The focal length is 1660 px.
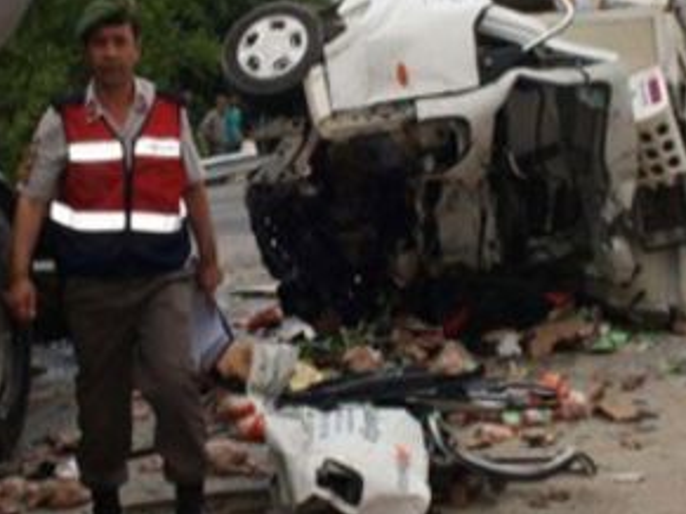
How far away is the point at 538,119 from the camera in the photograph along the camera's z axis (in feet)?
27.4

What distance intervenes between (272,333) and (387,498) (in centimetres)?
362

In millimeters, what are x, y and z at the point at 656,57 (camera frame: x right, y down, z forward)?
(1735, -1103, 9186)

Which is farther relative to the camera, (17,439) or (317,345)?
(317,345)

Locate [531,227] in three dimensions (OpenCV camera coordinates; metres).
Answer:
(0.97, -0.15, 8.58)

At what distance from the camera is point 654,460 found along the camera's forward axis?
657 centimetres

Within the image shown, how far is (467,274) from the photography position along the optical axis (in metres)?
8.70

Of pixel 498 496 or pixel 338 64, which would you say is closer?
pixel 498 496

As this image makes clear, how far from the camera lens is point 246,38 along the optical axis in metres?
8.79

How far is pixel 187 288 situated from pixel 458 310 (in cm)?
328

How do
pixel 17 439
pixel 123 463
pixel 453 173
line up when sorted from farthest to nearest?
pixel 453 173
pixel 17 439
pixel 123 463

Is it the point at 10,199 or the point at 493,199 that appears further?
the point at 493,199

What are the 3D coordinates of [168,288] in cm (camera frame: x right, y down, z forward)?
(-60, 11, 565)

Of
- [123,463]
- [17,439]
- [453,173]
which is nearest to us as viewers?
[123,463]

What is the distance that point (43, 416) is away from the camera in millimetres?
7723

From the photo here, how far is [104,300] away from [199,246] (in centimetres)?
44

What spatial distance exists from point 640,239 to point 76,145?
4.28m

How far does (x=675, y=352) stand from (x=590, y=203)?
90cm

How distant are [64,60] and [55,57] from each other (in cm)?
15

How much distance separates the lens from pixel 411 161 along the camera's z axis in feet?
27.6

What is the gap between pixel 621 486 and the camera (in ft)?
20.3

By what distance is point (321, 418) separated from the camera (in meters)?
6.04

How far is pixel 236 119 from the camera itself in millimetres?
27934
